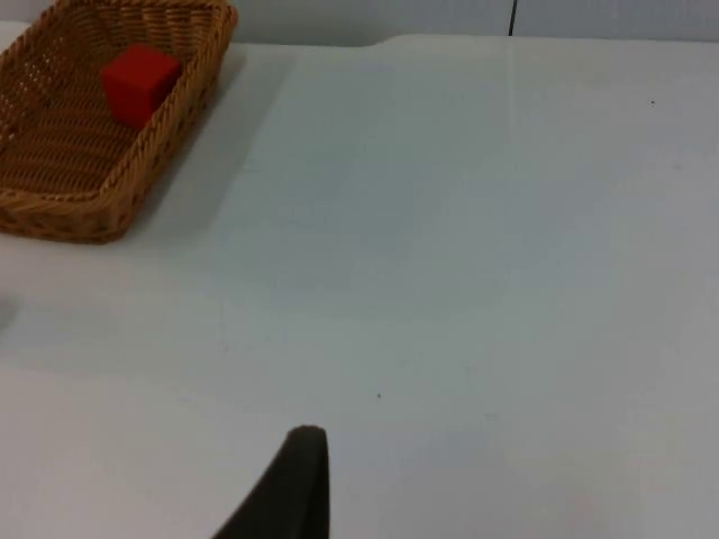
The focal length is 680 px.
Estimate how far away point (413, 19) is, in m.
0.72
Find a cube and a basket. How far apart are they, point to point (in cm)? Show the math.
Cube: pixel (138, 82), depth ~ 58.5 cm
Basket: pixel (56, 215), depth ~ 49.9 cm
Offset in the image plane ~ 12.6 cm
Depth offset = 58.5 - 49.9 = 8.6 cm
Total distance = sqrt(offset in the image plane**2 + depth offset**2) = sqrt(12.6**2 + 8.6**2) = 15.3 cm
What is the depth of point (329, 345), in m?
0.47
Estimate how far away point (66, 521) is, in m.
0.40
